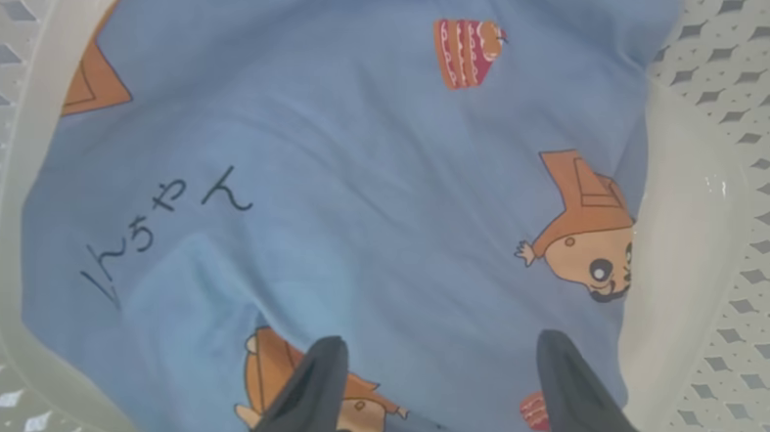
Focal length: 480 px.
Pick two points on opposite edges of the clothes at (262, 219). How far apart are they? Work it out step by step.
Physical size ≈ 16.9 cm
Edges: (33, 187), (630, 271)
Size in pixels = √((630 − 33)² + (271 − 187)²) = 603 px
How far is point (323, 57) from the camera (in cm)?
11.6
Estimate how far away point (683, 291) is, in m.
0.173
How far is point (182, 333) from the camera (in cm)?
12.5
